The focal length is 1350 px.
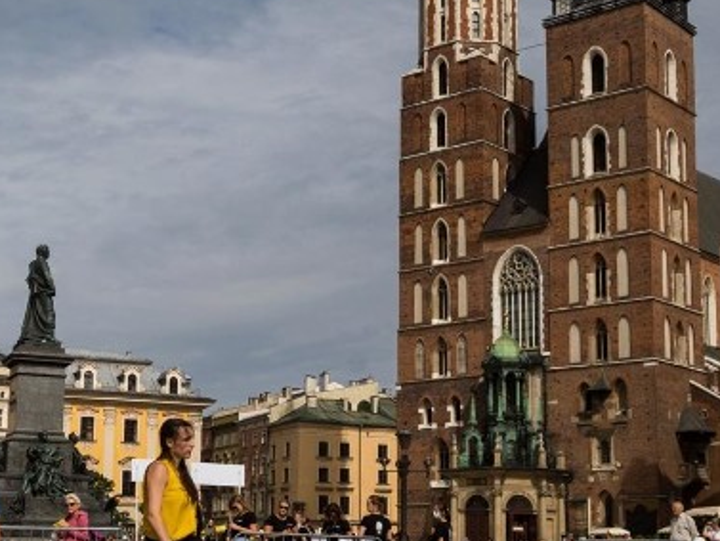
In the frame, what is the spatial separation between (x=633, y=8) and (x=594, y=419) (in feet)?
69.9

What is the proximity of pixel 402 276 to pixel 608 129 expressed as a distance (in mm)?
14720

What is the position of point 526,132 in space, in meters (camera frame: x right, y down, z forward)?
(9.82, -8.10, 80.40)

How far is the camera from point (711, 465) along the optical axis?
6490 cm

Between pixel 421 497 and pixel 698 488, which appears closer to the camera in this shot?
pixel 698 488

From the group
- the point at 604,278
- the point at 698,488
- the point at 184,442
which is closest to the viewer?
the point at 184,442

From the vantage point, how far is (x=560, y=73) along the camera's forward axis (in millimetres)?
72813

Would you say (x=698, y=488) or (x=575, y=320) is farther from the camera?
(x=575, y=320)

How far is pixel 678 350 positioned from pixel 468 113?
18.4 m

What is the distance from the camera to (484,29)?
7913cm

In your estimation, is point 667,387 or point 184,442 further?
point 667,387

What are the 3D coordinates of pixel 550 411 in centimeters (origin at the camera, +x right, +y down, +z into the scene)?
(978, 724, 6901)

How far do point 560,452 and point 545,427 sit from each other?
1.70 metres

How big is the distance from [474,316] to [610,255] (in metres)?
8.78

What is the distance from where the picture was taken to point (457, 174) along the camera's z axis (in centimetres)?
7623

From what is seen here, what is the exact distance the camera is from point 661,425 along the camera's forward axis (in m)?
65.0

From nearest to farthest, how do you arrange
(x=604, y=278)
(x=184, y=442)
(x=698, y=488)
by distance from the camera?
(x=184, y=442), (x=698, y=488), (x=604, y=278)

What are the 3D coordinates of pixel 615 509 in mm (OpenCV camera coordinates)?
(12387, 11554, 65021)

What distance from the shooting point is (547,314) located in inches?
2792

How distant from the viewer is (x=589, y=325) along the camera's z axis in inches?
2715

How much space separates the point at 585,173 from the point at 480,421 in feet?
46.3

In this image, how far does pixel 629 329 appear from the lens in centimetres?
6735

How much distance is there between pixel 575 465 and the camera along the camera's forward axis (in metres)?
67.0
